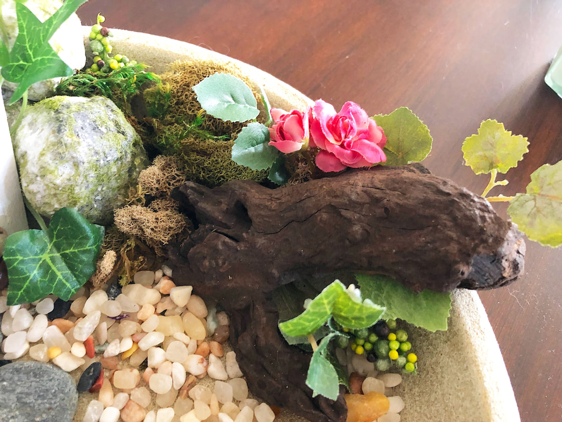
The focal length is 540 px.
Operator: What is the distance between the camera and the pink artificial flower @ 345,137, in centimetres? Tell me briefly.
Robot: Estimated at 24.1 cm.
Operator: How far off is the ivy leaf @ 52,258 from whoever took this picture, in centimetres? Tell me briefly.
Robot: Close to 25.6 cm.
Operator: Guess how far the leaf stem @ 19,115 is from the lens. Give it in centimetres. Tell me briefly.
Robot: It's about 26.8 cm away.
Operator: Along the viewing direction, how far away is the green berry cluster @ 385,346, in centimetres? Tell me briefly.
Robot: About 24.7 cm from the camera.
